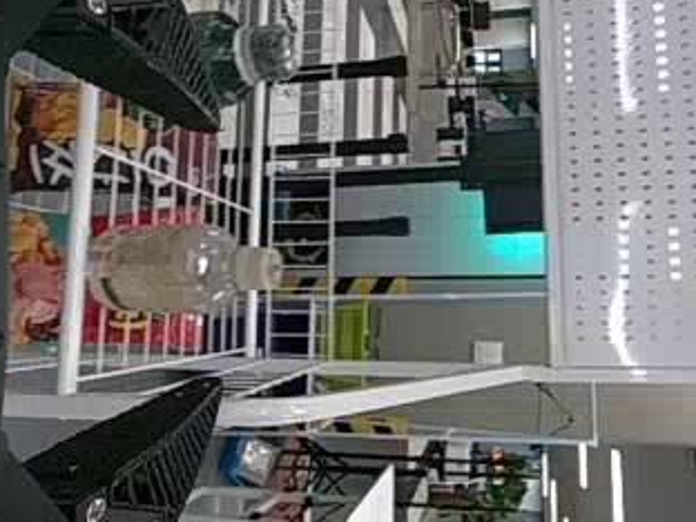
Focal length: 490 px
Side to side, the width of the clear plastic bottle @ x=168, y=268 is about 2 inches.
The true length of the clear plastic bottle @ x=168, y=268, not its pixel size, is 5 inches.
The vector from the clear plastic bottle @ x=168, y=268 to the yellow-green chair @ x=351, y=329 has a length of 65 inches.
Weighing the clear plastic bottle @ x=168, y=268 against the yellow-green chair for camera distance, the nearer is the clear plastic bottle.
